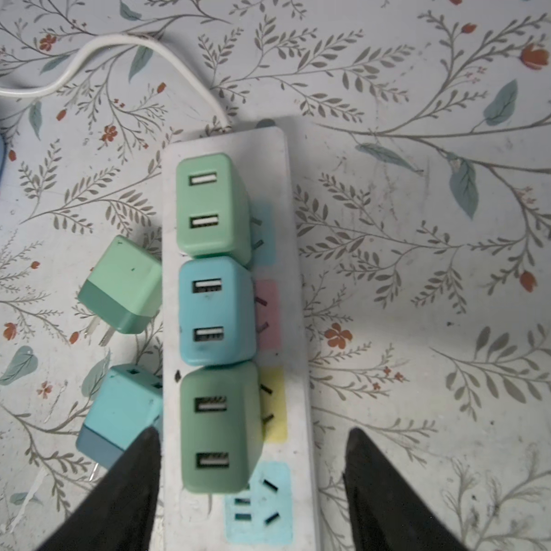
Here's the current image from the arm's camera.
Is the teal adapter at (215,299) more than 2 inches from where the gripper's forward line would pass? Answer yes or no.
no
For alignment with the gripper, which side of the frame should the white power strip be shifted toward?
right
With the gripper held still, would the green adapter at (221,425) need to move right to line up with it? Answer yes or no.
yes
